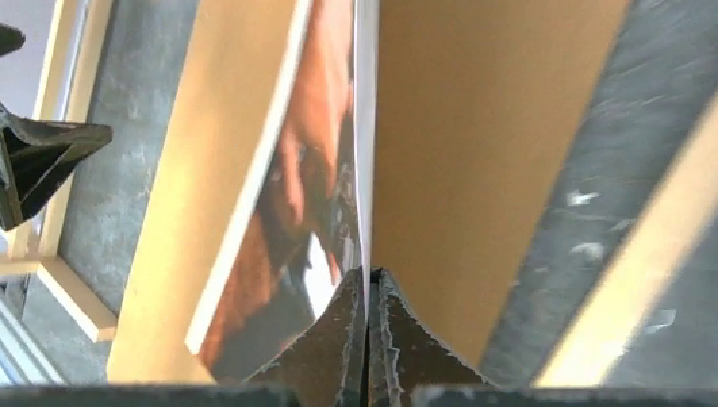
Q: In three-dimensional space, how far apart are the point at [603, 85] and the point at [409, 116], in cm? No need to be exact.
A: 10 cm
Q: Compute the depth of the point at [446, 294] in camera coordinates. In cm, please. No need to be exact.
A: 31 cm
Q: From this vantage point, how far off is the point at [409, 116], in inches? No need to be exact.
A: 13 in
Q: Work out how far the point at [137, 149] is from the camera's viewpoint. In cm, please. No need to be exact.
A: 50 cm
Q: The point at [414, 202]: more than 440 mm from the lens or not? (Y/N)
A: N
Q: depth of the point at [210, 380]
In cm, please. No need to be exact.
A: 42 cm
